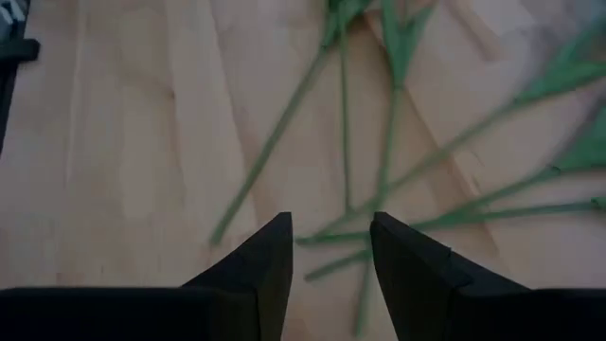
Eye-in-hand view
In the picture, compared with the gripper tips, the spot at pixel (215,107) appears higher.
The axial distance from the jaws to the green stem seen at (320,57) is 183 mm.
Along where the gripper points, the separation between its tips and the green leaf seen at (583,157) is 93 mm.
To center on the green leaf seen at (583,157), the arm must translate right.
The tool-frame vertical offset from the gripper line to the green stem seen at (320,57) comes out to 55 mm up.
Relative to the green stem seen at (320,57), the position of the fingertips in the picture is lower.
